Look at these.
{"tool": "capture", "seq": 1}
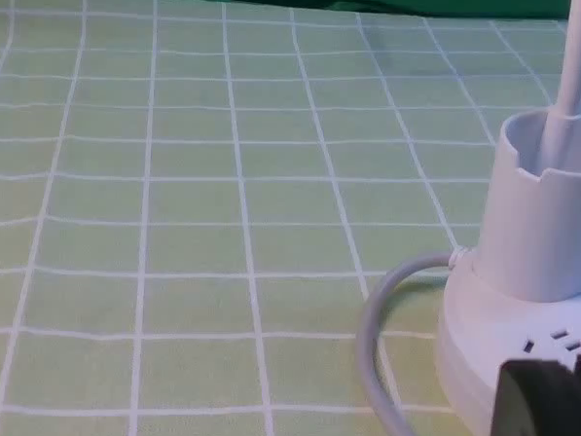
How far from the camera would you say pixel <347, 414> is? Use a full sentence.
Looking through the camera, pixel <347, 414> is about 12.6 inches away.
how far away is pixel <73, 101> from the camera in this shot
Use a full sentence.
The depth of pixel <73, 101> is 20.2 inches.
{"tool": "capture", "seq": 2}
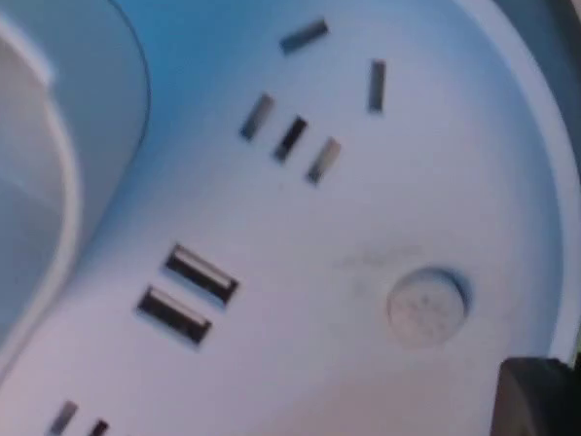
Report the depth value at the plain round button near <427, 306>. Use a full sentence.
The camera sees the plain round button near <427, 306> at a depth of 5.7 inches.
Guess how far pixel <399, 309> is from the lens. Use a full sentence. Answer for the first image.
Pixel <399, 309> lies at roughly 14.6 inches from the camera.
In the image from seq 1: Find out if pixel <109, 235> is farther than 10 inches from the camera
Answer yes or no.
Yes.
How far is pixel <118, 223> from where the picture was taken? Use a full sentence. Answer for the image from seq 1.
The range from the camera to pixel <118, 223> is 16.1 inches.
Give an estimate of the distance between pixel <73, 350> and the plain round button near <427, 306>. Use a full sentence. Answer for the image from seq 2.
The straight-line distance between pixel <73, 350> and the plain round button near <427, 306> is 2.3 inches.
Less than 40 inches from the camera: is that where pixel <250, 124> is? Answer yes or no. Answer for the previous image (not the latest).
Yes.
